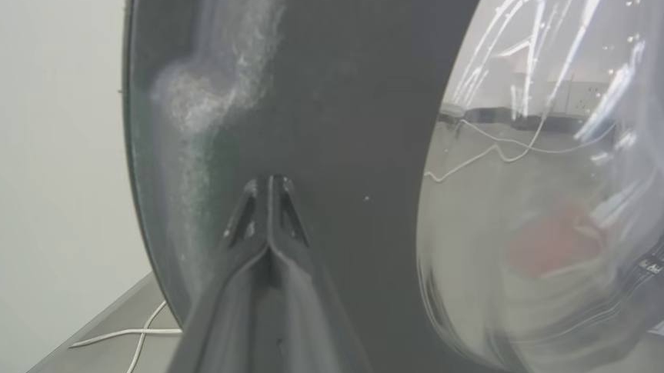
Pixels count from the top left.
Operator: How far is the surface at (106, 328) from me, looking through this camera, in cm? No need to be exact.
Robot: About 83 cm.
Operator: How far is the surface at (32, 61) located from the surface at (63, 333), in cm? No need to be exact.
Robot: About 53 cm.
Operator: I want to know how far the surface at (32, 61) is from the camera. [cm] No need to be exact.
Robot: About 51 cm.
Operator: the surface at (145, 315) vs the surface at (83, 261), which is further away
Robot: The surface at (145, 315).
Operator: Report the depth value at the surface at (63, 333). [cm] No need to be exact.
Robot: About 69 cm.
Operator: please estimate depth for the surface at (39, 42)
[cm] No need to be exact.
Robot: About 51 cm.
